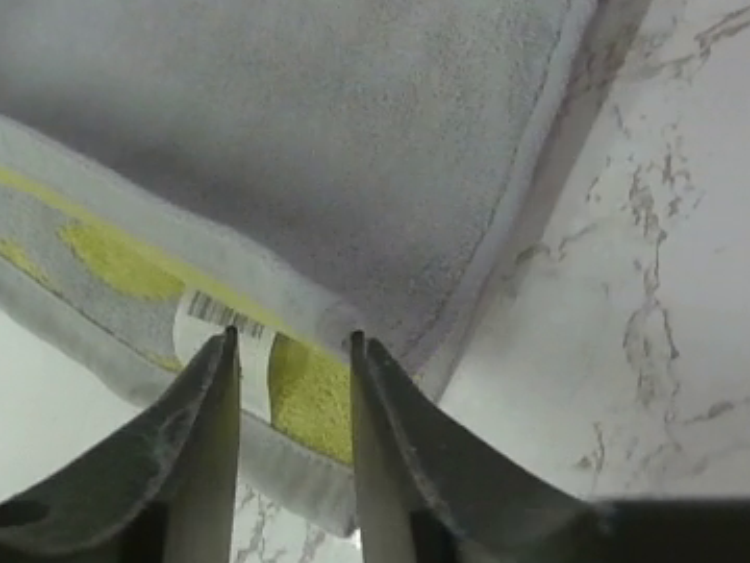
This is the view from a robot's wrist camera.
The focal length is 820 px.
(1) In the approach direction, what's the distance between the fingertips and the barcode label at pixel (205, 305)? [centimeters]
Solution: Roughly 5.6 cm
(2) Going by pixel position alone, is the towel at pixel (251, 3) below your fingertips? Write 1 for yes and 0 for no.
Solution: 0
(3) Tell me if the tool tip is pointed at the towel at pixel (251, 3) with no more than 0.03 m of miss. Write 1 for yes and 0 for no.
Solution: 1
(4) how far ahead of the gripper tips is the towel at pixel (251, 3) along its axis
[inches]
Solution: Roughly 5.0 in
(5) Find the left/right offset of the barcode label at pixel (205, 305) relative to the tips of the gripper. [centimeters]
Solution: 2.6 cm to the left
